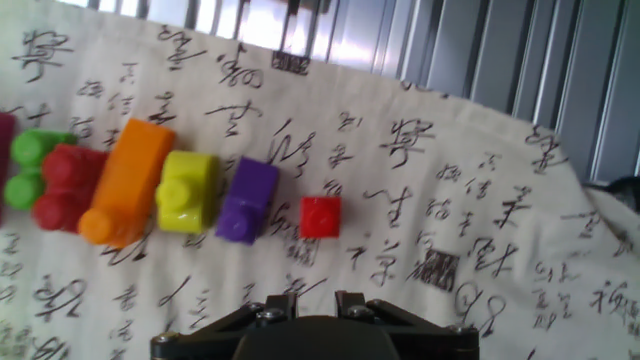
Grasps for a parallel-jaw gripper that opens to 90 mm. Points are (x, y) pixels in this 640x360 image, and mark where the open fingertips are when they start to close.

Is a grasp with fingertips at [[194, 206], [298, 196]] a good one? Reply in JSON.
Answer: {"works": false, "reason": "blocked"}

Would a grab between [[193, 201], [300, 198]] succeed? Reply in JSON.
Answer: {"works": false, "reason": "blocked"}

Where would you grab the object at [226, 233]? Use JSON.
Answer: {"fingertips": [[210, 204], [278, 222]]}

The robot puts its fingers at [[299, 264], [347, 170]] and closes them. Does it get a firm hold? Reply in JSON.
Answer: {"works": true}

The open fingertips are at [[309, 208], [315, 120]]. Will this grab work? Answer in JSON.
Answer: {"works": false, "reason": "finger_hits_object"}

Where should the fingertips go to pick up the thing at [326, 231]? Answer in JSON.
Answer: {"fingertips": [[287, 213], [352, 215]]}

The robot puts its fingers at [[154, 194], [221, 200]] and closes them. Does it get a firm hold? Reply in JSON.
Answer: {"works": true}

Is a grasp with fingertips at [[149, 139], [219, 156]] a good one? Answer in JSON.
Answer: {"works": false, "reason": "slips"}

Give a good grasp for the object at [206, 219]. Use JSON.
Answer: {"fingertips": [[154, 188], [222, 195]]}

